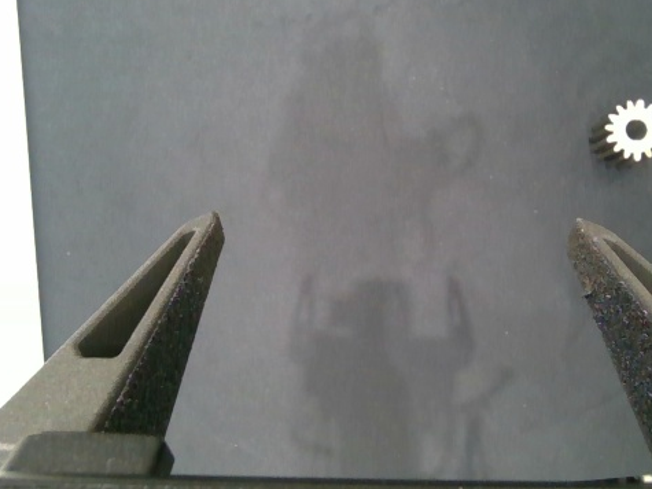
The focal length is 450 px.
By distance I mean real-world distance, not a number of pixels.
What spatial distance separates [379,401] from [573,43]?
12.18 inches

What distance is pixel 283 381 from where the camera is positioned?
0.337 metres

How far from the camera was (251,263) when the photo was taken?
34.4cm

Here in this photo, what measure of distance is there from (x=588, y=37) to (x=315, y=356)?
0.320m

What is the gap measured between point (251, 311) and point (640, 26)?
0.368m

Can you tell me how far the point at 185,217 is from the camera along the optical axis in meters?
0.350

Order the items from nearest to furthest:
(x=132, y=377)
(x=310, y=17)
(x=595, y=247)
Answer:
(x=132, y=377) < (x=595, y=247) < (x=310, y=17)

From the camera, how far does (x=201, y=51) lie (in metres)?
0.355

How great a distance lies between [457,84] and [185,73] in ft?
0.694

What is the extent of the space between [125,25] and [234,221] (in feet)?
0.595

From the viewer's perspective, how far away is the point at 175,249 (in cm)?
10.7

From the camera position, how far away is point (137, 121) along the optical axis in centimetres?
35.8

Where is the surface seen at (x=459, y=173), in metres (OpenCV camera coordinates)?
(0.101, -0.053, 0.330)

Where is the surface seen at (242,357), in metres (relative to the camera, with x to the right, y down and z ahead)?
(-0.062, 0.086, 0.342)

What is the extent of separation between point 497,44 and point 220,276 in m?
0.277

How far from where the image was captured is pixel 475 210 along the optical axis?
0.327 meters

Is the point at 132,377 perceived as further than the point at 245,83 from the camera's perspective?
No

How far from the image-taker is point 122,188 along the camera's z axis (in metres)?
0.356

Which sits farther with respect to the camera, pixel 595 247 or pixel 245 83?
pixel 245 83

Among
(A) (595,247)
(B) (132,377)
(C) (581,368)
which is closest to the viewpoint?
(B) (132,377)

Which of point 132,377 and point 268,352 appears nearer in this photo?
point 132,377

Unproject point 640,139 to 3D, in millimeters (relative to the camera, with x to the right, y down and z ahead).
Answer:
(219, -73, 293)

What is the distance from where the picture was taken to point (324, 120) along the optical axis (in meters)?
0.343
